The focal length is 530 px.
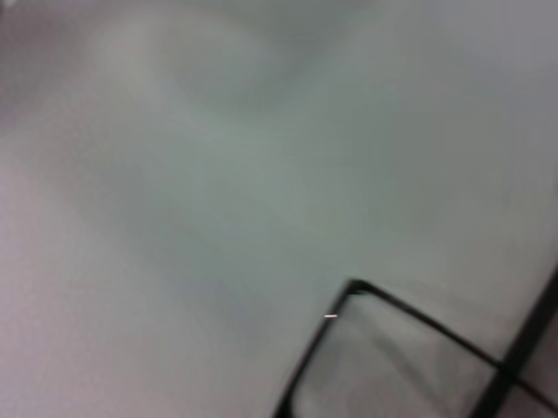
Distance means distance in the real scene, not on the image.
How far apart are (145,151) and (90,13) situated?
0.227 ft

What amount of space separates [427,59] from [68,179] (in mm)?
186

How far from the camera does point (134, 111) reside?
0.242 m

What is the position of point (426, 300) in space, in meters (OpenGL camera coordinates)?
(0.070, -0.044, -0.261)

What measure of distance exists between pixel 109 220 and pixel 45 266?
0.104 ft

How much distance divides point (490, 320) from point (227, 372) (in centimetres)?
13.2

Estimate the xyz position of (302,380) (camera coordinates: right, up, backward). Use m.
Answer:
(0.008, -0.079, -0.246)

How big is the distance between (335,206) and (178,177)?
3.00 inches

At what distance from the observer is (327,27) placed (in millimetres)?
269

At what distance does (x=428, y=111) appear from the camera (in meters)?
0.273

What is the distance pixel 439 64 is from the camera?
277 millimetres

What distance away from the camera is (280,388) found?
0.798 ft

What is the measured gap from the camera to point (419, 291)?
261 mm

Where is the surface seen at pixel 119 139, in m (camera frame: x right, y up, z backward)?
(-0.075, 0.032, -0.239)

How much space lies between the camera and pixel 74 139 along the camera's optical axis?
23.6cm

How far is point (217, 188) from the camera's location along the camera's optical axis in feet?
0.811

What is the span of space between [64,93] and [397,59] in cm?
16.2

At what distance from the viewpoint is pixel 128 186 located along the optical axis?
0.238 meters
